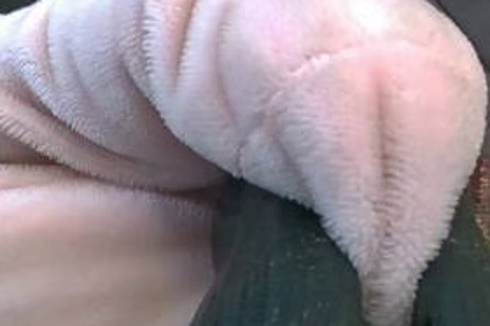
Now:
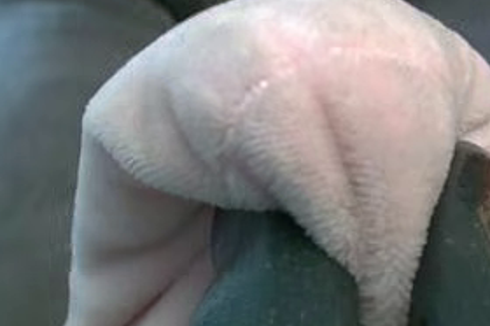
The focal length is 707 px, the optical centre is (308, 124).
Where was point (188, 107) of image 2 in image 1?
moved
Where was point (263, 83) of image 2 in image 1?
moved
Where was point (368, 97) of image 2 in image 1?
moved
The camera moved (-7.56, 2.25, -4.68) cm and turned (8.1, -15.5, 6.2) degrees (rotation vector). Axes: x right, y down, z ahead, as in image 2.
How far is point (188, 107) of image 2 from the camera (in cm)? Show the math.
Same point in image 1: it moved, so can't triangulate
Estimated depth ≈ 7.4 cm
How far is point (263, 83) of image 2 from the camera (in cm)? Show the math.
Same point in image 1: it moved, so can't triangulate
Estimated depth ≈ 6.8 cm
